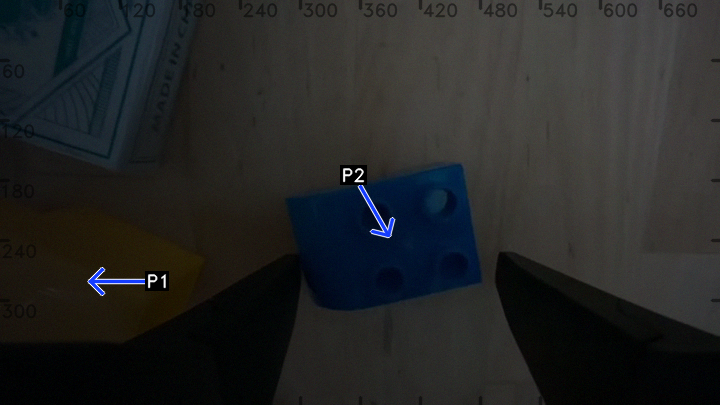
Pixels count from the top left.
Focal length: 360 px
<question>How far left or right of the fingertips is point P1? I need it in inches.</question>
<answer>2.7 inches left</answer>
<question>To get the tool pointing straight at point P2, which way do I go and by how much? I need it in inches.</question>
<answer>0.2 inches left, 0.7 inches up</answer>
